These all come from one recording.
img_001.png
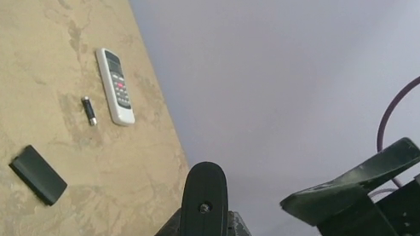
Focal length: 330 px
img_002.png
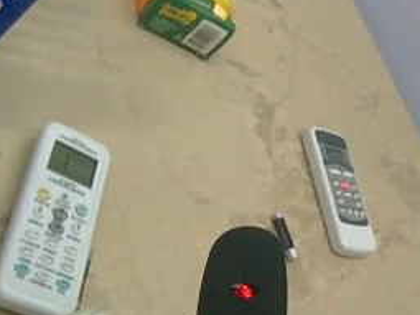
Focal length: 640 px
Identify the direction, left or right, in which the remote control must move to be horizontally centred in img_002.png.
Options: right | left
left

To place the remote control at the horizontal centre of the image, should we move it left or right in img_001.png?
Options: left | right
right

